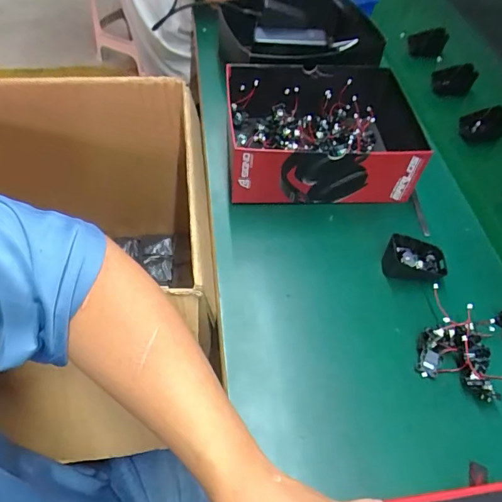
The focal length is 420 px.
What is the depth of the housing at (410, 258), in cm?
48.3
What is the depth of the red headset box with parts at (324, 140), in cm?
57.5
